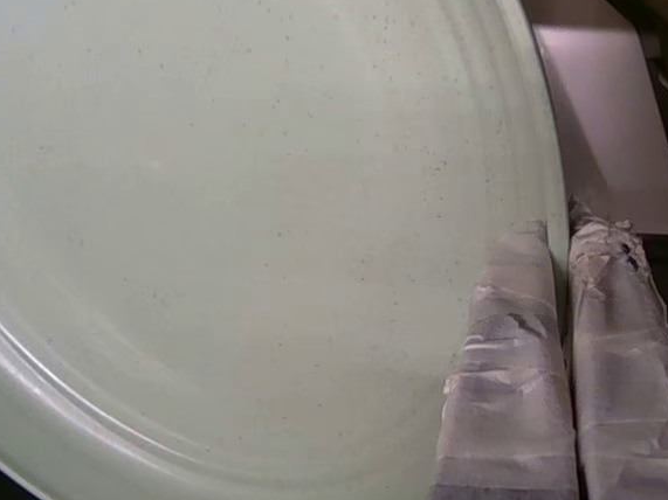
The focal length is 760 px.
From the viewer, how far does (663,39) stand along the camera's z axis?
0.495 metres

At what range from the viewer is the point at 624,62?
0.489 meters

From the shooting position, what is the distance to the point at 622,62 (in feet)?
1.605

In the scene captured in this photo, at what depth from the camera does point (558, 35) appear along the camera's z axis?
1.616 ft
